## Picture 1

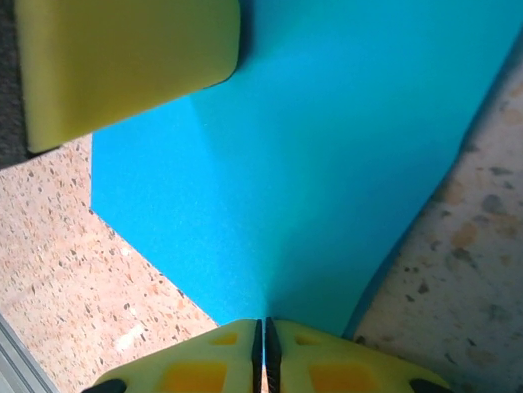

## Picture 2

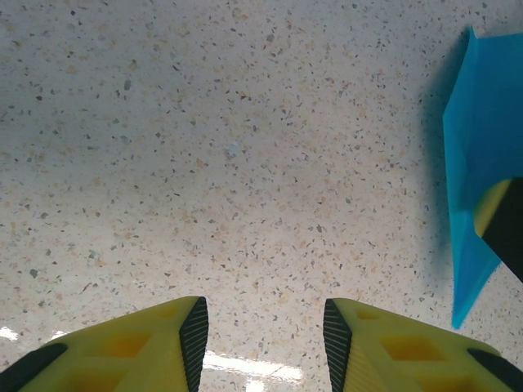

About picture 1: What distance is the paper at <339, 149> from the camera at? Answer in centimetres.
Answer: 6.8
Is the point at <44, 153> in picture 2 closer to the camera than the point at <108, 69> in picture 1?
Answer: no
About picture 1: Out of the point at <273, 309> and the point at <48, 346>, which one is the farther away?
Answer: point at <48, 346>
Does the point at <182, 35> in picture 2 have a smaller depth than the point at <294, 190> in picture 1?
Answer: no
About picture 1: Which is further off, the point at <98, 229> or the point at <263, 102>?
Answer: point at <98, 229>
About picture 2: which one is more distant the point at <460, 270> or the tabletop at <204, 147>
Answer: point at <460, 270>
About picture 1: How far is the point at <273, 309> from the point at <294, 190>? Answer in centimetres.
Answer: 3.1
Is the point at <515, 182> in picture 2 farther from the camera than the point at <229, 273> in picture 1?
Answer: yes
